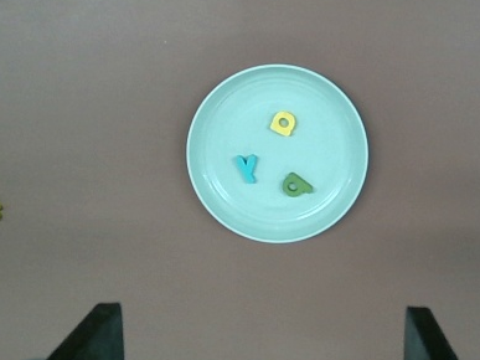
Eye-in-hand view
<question>sideways offset the blue plate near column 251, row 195 vs gripper
Report lengths in centimeters.</question>
<answer>Left: 4.1 cm</answer>
<question>How far is the blue plate beyond where the jaws currently end, along the gripper axis? Report lengths in centimeters.</question>
<answer>38.8 cm</answer>
